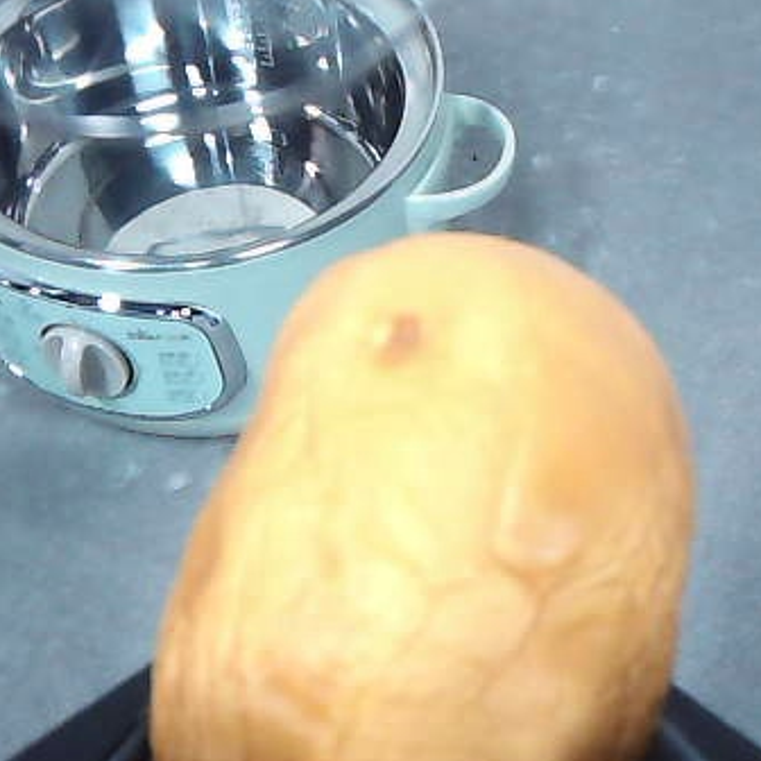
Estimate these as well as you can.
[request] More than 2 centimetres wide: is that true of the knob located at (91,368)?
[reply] Yep.
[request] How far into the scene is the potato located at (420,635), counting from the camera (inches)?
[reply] 3.3 inches.
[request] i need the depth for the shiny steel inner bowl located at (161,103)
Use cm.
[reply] 55.1 centimetres.
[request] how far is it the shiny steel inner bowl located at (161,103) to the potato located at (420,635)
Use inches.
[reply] 21.0 inches.
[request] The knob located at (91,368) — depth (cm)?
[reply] 43.3 centimetres.
